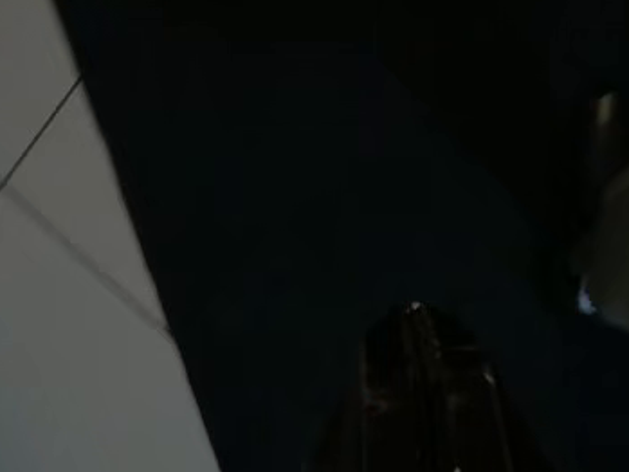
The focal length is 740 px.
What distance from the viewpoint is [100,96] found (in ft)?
2.17

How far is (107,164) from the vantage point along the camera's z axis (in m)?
0.71

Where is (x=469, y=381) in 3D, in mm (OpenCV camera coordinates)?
(18, 16, 82)

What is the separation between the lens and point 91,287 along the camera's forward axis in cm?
74.3

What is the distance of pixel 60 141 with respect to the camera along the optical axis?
716mm

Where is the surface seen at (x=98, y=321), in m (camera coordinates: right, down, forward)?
(-0.214, 0.086, 0.750)

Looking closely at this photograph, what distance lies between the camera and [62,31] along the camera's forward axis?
690 mm

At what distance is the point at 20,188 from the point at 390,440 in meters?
0.72

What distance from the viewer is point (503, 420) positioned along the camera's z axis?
0.08 m

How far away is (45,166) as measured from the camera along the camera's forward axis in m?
0.73

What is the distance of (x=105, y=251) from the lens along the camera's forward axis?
2.363ft

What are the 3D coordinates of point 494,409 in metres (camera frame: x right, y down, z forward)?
(0.020, 0.019, 0.079)

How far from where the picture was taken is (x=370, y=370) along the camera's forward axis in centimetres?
8.5
